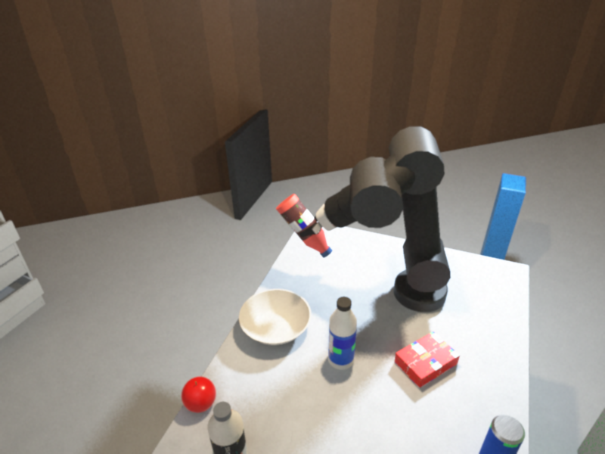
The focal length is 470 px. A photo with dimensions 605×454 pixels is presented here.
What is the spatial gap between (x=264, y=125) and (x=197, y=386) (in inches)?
82.80

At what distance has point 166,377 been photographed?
1.926 m

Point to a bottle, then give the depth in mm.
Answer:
(342, 334), 964 mm

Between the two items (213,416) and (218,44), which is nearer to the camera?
(213,416)

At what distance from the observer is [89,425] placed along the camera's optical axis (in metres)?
1.761

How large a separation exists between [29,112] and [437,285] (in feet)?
7.491

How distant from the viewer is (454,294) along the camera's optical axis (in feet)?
3.972

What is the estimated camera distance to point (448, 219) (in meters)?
2.766

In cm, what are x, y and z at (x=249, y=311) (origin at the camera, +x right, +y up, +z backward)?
(-12.8, -20.3, -113.7)

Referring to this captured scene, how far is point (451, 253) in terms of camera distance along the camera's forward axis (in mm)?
1340

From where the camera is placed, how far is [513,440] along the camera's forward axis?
762 millimetres

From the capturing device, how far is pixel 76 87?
2.428 meters

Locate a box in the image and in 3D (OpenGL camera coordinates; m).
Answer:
[426,359], at (0.267, -0.283, -1.013)

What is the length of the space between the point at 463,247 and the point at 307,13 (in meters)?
1.529

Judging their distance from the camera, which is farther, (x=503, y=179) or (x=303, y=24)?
(x=303, y=24)

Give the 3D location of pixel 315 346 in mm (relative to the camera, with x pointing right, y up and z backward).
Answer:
(30, -274, -1086)

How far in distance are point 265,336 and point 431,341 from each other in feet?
1.237

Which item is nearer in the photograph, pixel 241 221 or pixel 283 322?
pixel 283 322
